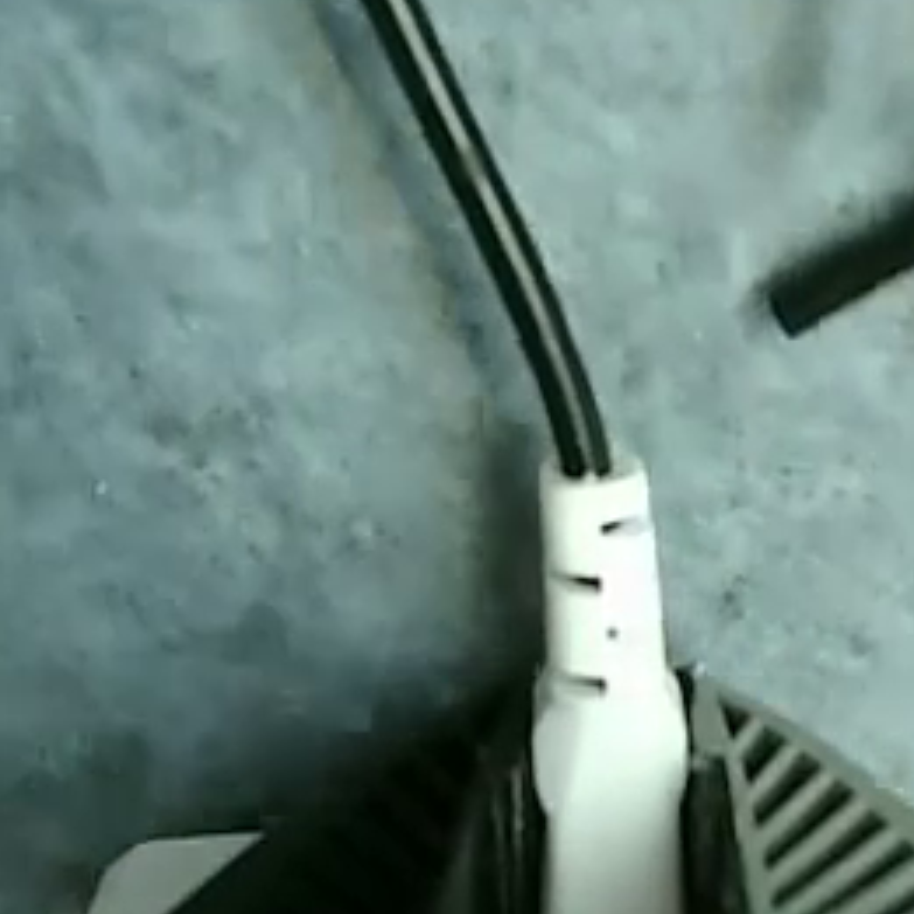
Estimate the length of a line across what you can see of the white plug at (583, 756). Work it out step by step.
Actual size ≈ 1.2 cm
Edge pixels: (529, 761), (683, 748)
Size in the image = √((683 - 529)² + (761 - 748)²) = 155 px
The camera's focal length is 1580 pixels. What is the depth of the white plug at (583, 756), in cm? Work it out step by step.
Depth = focal length × actual size / size in the image = 1580 × 1.2 / 155 = 12.2 cm
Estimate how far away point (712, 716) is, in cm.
12.5
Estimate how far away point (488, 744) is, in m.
0.124
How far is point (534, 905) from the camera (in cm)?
12.6
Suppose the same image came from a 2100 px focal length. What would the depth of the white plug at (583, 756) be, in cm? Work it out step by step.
Depth = focal length × actual size / size in the image = 2100 × 1.2 / 155 = 16.3 cm
